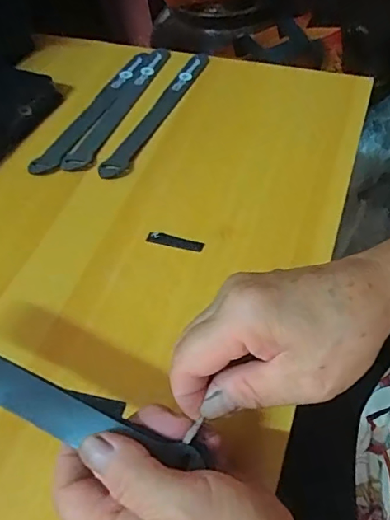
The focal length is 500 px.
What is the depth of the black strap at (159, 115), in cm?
47.0
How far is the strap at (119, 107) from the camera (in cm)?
47.9
